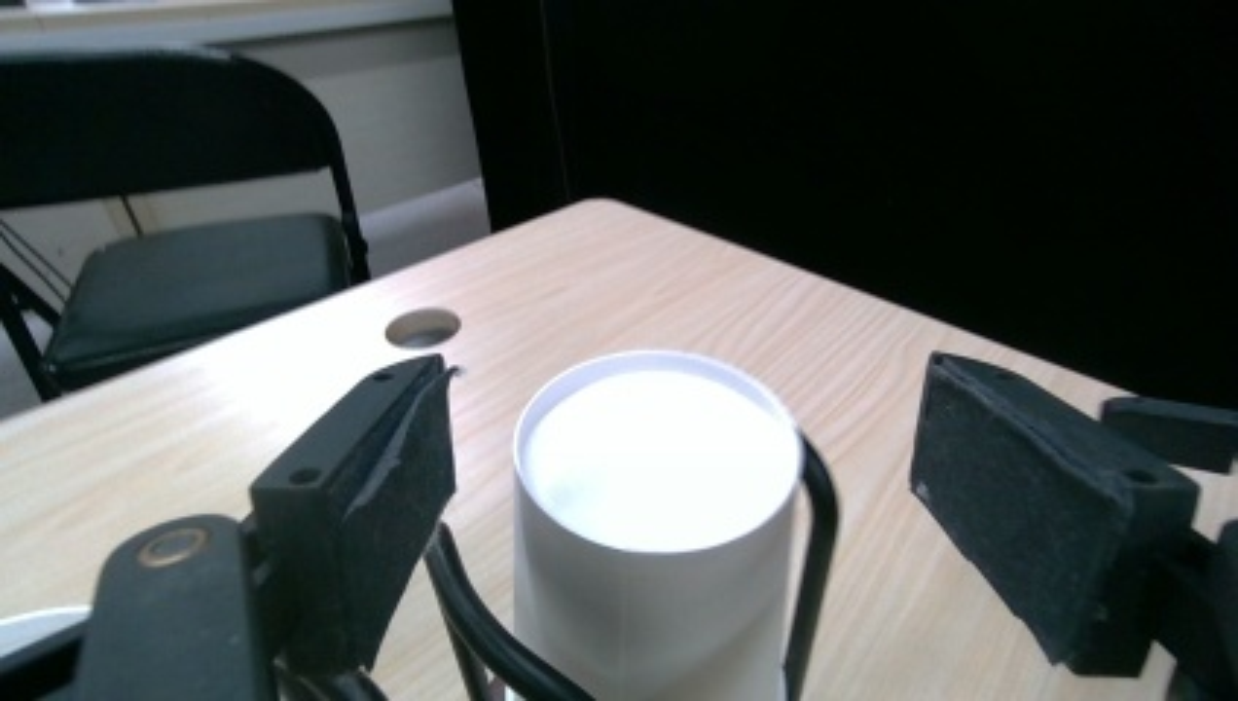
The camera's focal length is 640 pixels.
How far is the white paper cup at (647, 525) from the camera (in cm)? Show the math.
True size ≈ 5.3 cm
Opposite edges: (515, 525), (789, 525)
Size in the image = 789 − 515 = 274 px
Distance = focal length × true size ÷ size in the image = 640 × 5.3 ÷ 274 = 12.4 cm
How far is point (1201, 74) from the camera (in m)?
0.736
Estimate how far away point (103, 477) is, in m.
0.317
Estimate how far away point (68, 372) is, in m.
0.812
